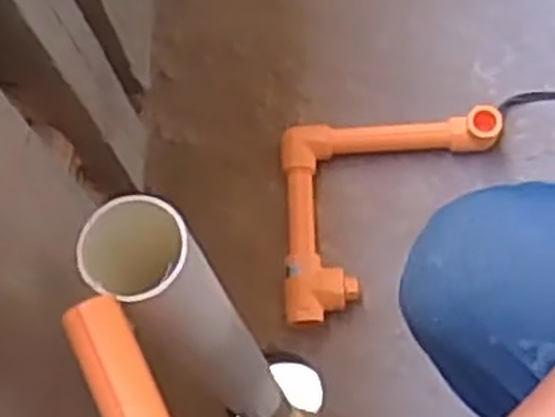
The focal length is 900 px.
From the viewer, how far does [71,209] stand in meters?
0.676

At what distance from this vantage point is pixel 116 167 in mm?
860

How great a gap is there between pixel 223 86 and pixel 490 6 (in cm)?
30.3

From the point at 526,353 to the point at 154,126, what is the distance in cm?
52.8

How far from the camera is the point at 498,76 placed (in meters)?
0.938

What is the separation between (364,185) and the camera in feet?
2.981

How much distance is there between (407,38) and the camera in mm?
958

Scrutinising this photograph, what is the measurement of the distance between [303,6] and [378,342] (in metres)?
0.370

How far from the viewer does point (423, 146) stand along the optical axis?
2.952 feet

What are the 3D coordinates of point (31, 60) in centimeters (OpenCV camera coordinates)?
(-17.4, -10.5, 65.8)

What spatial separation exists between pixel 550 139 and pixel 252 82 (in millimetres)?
313

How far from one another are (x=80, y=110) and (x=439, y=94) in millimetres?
391

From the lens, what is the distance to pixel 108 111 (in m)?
0.790

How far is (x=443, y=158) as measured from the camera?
0.909 meters

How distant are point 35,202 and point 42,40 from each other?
0.378ft

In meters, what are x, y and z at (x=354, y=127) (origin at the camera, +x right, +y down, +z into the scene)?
(0.078, -0.081, 0.901)

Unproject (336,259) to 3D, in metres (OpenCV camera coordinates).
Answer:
(0.060, 0.051, 0.890)

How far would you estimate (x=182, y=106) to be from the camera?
3.070 feet
